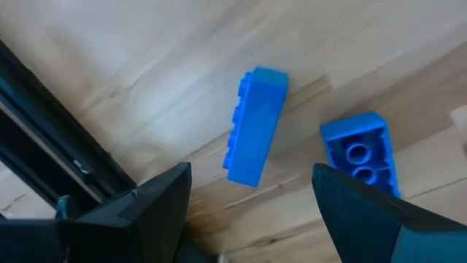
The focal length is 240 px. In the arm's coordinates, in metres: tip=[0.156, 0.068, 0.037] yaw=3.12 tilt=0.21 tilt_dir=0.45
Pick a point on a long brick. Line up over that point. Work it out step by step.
Long brick: pixel (255, 126)
Spot straight below the gripper: (261, 152)
Gap right in the image: about -0.003 m
Gap up in the image: about 0.016 m
Image right, in the arm's axes = (cos(yaw), sin(yaw)) = (cos(3.12), sin(3.12)) = (-1.000, 0.022)
Image up, in the arm's axes = (-sin(yaw), cos(yaw)) = (-0.022, -1.000)
Move = gap right * image right + gap up * image up = -0.003 * (-1.000, 0.022) + 0.016 * (-0.022, -1.000) = (0.003, -0.016) m
New position = tip + move = (0.156, 0.068) + (0.003, -0.016) = (0.159, 0.052) m
Distance to move = sqrt(0.003^2 + (-0.016)^2) = 0.016 m
Lined up before moving (within 0.02 m)? 0.016 < 0.02, so yes
